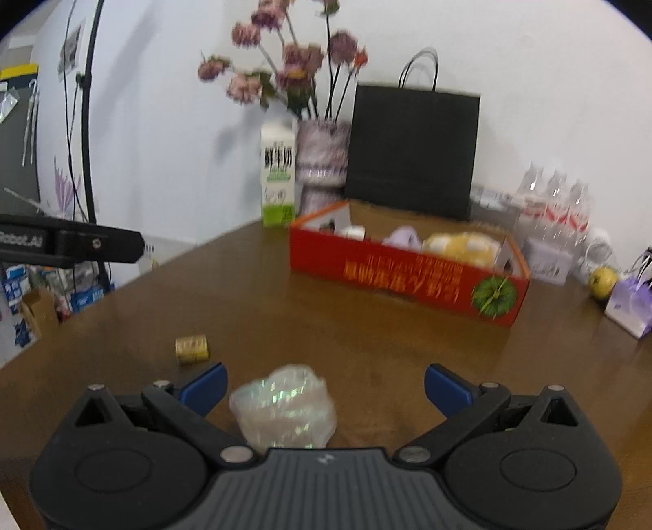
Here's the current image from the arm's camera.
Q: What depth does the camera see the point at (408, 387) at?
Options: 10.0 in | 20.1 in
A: 10.0 in
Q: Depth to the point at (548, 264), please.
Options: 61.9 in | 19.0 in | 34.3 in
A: 19.0 in
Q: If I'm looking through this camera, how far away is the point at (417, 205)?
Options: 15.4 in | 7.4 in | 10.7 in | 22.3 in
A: 22.3 in
